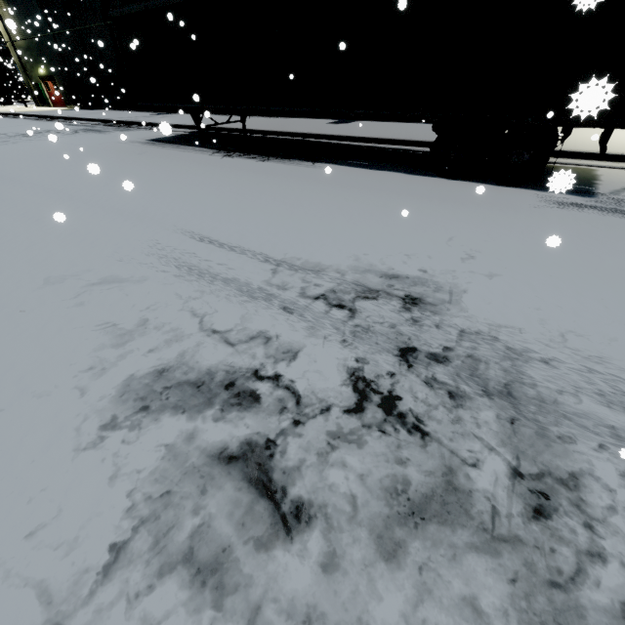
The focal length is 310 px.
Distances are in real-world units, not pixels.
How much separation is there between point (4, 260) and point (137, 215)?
2.04m

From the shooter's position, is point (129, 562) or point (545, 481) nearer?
point (129, 562)

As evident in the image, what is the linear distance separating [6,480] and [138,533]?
0.99 metres

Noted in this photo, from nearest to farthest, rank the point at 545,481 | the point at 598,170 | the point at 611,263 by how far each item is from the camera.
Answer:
1. the point at 545,481
2. the point at 611,263
3. the point at 598,170

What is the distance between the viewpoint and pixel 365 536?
1658mm

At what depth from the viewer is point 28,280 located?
12.9 ft

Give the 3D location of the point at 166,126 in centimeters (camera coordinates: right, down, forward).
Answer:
(-208, -265, 445)

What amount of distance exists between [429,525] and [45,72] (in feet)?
138

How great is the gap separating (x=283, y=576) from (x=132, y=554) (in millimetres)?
797

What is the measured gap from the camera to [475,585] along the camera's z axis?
58.6 inches

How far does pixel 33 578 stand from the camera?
5.06 feet

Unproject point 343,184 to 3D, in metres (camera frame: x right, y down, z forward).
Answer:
(0.70, -2.94, 7.15)

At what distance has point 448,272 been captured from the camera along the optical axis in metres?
3.82

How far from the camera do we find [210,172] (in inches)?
329

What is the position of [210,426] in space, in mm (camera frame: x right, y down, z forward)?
(-719, 802, 2203)

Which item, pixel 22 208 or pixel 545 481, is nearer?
pixel 545 481

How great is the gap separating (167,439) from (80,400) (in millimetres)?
869

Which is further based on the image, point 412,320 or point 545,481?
point 412,320

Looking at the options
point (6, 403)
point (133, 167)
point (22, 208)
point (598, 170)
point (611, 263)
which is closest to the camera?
point (6, 403)

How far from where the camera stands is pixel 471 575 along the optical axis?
1.52 meters

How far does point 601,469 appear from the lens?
191 centimetres

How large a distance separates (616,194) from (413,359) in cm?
668

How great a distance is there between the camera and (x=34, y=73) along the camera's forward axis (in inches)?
1129
